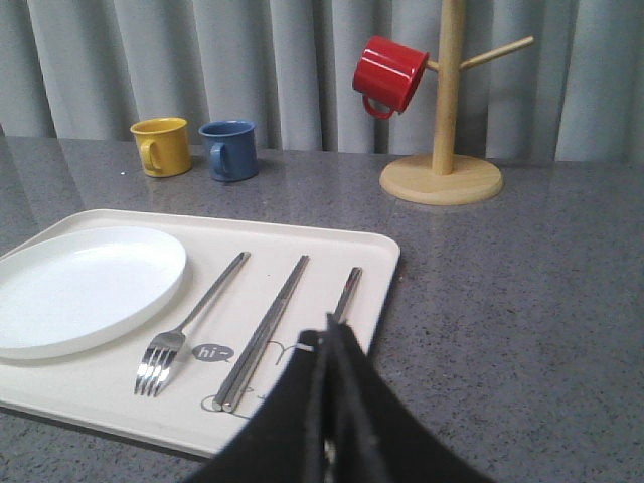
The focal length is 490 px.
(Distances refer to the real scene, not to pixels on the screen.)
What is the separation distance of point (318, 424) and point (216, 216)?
0.514 metres

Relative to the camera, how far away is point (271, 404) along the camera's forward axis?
8.1 cm

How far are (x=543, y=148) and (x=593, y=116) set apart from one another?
7.1 cm

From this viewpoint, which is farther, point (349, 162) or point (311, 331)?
point (349, 162)

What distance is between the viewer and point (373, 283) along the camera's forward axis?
0.431 meters

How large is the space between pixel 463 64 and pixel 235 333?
1.271ft

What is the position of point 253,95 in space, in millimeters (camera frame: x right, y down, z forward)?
(-103, -211, 777)

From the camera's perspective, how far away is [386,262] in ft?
1.502

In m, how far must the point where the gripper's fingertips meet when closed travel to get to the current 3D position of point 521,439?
0.222

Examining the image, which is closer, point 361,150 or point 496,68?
point 496,68

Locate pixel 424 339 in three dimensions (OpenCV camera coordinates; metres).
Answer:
(0.077, 0.081, 0.365)

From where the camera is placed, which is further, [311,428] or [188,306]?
[188,306]

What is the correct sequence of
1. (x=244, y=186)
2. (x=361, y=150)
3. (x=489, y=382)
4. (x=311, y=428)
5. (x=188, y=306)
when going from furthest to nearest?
(x=361, y=150) > (x=244, y=186) > (x=188, y=306) > (x=489, y=382) > (x=311, y=428)

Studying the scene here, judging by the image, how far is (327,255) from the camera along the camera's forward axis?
1.570 feet

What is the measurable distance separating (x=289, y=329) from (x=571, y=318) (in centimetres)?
21.3

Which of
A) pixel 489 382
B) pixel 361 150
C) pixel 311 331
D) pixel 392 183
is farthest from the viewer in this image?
pixel 361 150

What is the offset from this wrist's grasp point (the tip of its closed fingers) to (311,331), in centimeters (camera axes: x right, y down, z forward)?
(-0.5, -1.0, -1.2)

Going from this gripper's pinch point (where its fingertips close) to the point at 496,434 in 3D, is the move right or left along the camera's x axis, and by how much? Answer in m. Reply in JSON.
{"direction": "right", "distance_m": 0.100}

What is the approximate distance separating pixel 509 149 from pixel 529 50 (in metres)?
0.128

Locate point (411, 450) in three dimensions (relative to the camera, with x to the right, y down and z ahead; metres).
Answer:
(0.012, 0.030, 0.067)

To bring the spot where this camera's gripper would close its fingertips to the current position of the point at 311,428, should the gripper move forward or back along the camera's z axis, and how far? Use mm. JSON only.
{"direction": "back", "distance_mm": 43}

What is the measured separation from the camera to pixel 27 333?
1.291 feet

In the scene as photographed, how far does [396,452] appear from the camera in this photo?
0.067 meters

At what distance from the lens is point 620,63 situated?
60.0cm

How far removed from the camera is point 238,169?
665 millimetres

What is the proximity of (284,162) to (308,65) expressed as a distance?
0.145 meters

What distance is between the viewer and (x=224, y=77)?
2.522 feet
